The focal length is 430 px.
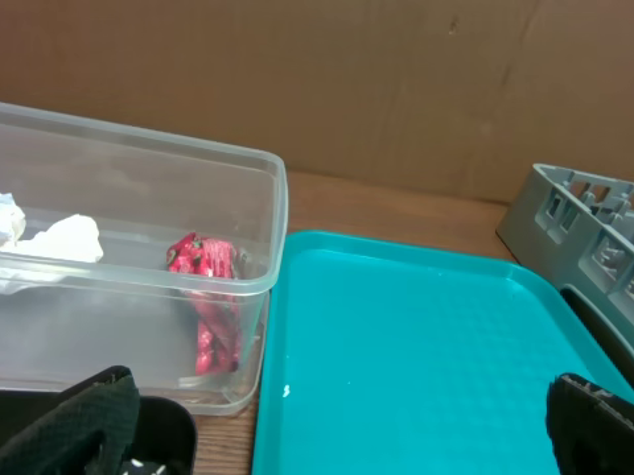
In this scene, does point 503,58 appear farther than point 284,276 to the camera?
Yes

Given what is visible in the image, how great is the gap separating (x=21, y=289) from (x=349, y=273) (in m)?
0.269

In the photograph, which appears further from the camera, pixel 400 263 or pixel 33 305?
pixel 400 263

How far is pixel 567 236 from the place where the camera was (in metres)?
0.447

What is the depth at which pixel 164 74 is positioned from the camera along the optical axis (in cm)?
54.2

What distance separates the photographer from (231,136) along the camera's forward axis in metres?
0.589

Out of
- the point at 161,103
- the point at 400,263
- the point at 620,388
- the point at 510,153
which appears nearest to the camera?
the point at 620,388

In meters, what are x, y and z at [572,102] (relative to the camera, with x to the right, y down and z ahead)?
(0.364, -0.193, 0.585)

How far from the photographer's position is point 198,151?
0.356 meters

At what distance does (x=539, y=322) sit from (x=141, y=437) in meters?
0.364

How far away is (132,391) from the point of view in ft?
0.318

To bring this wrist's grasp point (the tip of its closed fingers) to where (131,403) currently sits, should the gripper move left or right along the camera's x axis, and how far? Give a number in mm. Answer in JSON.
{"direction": "left", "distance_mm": 46}

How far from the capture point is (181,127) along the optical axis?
1.899 feet

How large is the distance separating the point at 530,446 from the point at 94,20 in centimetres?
60.7

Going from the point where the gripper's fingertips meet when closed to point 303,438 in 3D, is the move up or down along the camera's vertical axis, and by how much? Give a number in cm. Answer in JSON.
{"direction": "down", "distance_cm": 8.9}

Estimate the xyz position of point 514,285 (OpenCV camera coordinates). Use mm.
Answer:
(219, 53, 460)

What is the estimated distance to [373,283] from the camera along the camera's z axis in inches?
16.34

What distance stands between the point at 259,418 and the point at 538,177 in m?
0.435

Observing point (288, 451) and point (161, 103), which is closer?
point (288, 451)

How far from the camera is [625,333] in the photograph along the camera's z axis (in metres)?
0.362

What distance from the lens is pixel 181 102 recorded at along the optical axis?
562 millimetres

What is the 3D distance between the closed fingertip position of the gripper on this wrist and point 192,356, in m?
0.181

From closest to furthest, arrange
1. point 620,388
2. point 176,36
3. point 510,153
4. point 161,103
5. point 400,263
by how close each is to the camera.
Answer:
point 620,388 < point 400,263 < point 176,36 < point 161,103 < point 510,153

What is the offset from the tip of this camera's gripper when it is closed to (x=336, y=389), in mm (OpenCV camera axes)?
(8, 72, 203)

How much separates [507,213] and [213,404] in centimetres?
45.0

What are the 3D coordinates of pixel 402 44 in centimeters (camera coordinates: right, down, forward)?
(10.8, -24.4, 53.4)

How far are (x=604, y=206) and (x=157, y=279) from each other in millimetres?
592
